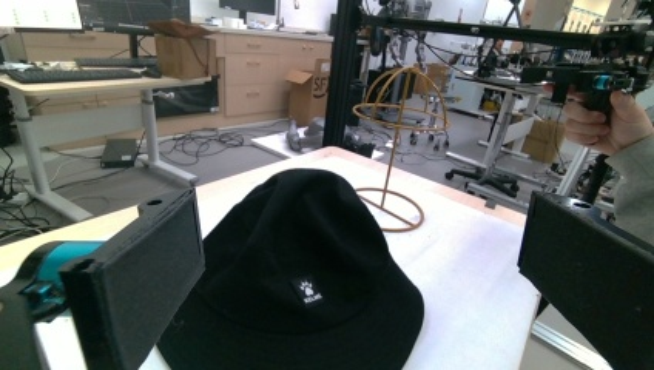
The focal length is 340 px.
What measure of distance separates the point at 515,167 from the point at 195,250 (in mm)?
3254

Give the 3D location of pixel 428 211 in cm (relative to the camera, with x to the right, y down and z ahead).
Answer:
(19.3, 5.2, 64.2)

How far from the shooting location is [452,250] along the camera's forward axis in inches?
20.98

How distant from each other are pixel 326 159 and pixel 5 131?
2.255 metres

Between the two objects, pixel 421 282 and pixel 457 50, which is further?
pixel 457 50

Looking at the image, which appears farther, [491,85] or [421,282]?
[491,85]

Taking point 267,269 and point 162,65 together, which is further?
point 162,65

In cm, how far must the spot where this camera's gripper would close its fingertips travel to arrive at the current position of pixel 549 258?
5.7

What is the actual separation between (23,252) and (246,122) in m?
2.883

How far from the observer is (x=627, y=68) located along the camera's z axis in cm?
42.8

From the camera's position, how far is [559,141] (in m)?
3.075

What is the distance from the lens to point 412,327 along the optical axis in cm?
36.4

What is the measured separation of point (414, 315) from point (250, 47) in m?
3.011

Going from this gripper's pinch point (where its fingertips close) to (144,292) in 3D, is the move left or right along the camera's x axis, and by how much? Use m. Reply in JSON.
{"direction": "left", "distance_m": 0.044}

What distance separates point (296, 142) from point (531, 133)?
2259 mm

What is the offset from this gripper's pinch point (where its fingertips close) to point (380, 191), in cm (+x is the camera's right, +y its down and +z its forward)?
(10.0, 0.8, 58.2)

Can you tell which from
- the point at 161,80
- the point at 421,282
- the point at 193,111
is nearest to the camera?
the point at 421,282

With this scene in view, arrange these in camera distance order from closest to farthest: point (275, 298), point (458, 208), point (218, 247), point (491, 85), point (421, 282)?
point (275, 298) → point (218, 247) → point (421, 282) → point (458, 208) → point (491, 85)

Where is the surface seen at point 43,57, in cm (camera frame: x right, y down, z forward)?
(-160.4, -71.9, 188.2)

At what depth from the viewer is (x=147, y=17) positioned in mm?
1709

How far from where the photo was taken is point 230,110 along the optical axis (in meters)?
3.045

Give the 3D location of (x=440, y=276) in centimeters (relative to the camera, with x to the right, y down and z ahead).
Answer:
(15.9, 13.0, 47.1)

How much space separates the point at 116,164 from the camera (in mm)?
2071

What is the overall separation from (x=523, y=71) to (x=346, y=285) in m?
0.401

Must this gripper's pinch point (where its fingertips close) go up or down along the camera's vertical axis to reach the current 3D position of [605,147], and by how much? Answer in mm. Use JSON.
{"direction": "up", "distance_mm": 61}

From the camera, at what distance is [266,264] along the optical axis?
29.2 centimetres

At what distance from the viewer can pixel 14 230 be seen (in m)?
1.419
